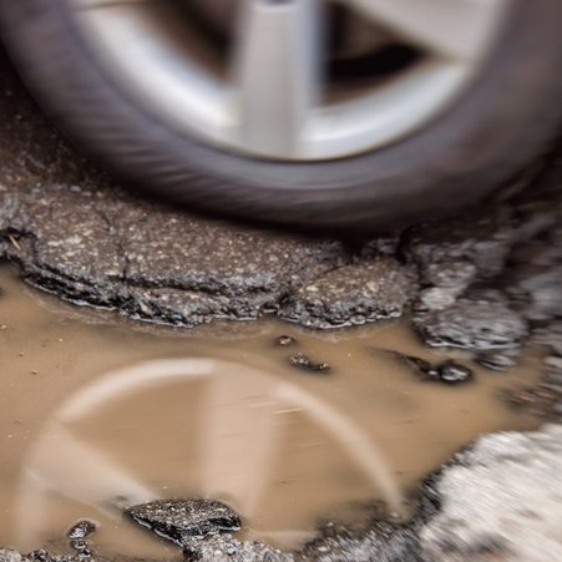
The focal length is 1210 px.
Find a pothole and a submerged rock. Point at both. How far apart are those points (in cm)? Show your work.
Pothole: at (157, 416), depth ≈ 106.3 cm
Submerged rock: at (185, 519), depth ≈ 96.9 cm
Difference in the image plane ≈ 8.3 cm
Depth difference = 106.3 - 96.9 = 9.4 cm
Distance = sqrt(difference in the image plane^2 + depth difference^2) = sqrt(8.3^2 + 9.4^2) = 12.5 cm
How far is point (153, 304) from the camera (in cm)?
117.5
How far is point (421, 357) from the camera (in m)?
1.14
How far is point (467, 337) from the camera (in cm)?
115.3
